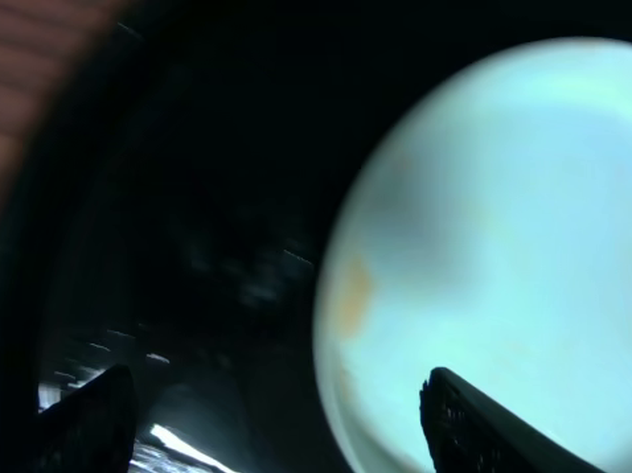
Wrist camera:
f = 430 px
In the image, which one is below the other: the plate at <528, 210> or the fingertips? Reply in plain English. The fingertips appear below the plate at <528, 210> in the image.
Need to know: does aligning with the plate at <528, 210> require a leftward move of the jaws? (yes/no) no
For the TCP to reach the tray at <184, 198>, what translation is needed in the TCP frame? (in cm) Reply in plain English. Should be 3.2 cm left, 2.0 cm up and 6.8 cm forward.
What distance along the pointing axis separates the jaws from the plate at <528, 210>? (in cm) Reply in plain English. Around 8.0 cm to go.
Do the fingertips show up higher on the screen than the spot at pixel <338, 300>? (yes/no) No.
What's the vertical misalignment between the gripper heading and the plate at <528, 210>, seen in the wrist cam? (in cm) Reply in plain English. Target offset 1.0 cm up.
